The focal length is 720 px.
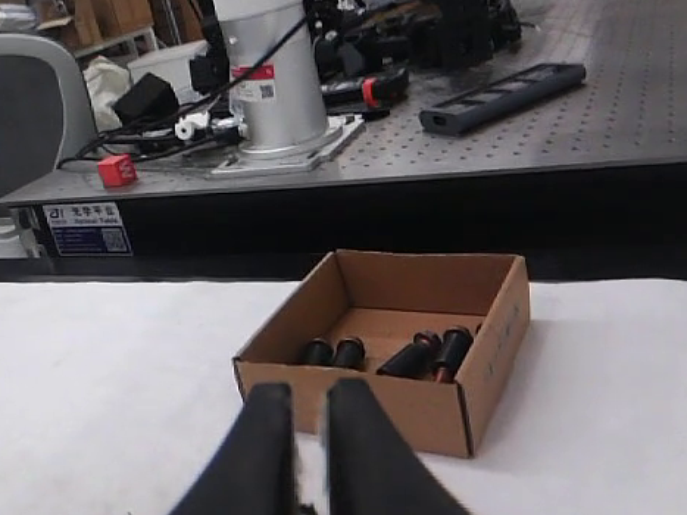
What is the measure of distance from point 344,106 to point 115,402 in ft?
1.832

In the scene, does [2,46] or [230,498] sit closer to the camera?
[230,498]

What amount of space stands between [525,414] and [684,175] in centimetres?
26.3

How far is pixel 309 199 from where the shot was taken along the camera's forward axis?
0.726 m

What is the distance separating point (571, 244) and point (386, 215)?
0.564 ft

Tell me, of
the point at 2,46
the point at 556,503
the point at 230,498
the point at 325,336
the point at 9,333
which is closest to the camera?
the point at 230,498

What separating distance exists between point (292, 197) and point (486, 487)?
41.4cm

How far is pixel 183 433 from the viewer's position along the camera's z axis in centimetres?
47.5

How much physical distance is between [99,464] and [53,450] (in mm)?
45

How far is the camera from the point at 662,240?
23.36 inches

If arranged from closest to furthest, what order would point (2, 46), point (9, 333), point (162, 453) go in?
point (162, 453), point (9, 333), point (2, 46)

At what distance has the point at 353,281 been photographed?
0.566 meters

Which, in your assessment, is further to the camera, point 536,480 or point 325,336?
point 325,336

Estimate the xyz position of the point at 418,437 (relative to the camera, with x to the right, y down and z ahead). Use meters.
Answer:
(0.042, 0.101, 0.412)

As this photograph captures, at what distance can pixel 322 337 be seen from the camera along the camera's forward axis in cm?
53.8

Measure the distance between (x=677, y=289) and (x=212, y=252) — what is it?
47.8cm

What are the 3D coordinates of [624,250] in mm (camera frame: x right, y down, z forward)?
(223, -6, 589)

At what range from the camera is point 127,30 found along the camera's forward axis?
3357 millimetres

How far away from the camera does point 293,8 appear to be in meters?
0.759

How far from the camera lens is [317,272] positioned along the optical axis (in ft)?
1.759

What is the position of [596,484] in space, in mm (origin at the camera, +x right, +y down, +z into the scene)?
(126, 113, 372)

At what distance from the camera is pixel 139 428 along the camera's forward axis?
0.489m
